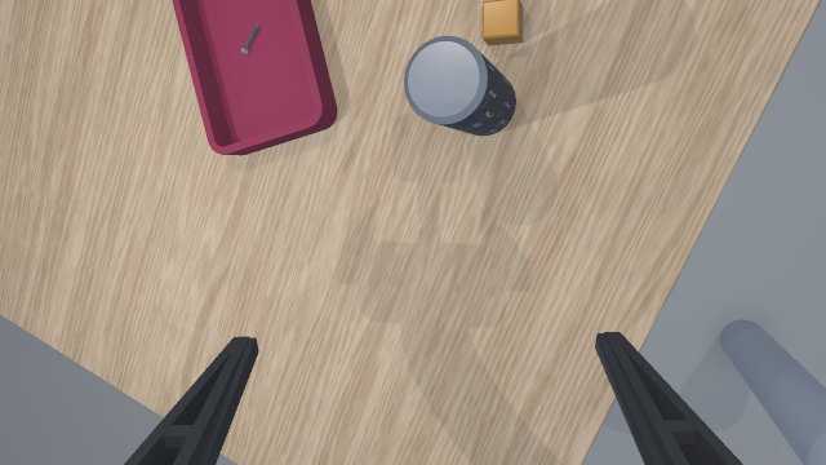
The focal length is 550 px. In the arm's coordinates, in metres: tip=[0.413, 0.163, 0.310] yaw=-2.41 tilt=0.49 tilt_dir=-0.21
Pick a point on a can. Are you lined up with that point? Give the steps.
Can: pixel (458, 87)
Spot straight below the gripper: (549, 215)
Gap right in the picture ≈ -0.044 m
Gap up in the picture ≈ 0.088 m
Picture right, in the arm's axes = (cos(yaw), sin(yaw)) = (cos(-2.41), sin(-2.41)) = (-0.744, -0.668)
Picture up, in the arm's axes = (-sin(yaw), cos(yaw)) = (0.668, -0.744)
Move = gap right × picture right + gap up × picture up = -0.044 × (-0.744, -0.668) + 0.088 × (0.668, -0.744) = (0.092, -0.036) m
Goal = tip + move = (0.413, 0.163) + (0.092, -0.036) = (0.505, 0.127) m
Length of the move = √(0.092² + (-0.036)²) = 0.099 m
Lined up (within 0.02 m)? 0.099 ≥ 0.02, so no
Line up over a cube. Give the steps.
Cube: pixel (502, 22)
Spot straight below the gripper: (549, 215)
Gap right in the picture ≈ -0.034 m
Gap up in the picture ≈ 0.150 m
Picture right, in the arm's axes = (cos(yaw), sin(yaw)) = (cos(-2.41), sin(-2.41)) = (-0.744, -0.668)
Picture up, in the arm's axes = (-sin(yaw), cos(yaw)) = (0.668, -0.744)
Move = gap right × picture right + gap up × picture up = -0.034 × (-0.744, -0.668) + 0.150 × (0.668, -0.744) = (0.125, -0.089) m
Goal = tip + move = (0.413, 0.163) + (0.125, -0.089) = (0.538, 0.074) m
Length of the move = √(0.125² + (-0.089)²) = 0.153 m
Lined up before moving (within 0.02 m)? 0.153 ≥ 0.02, so no
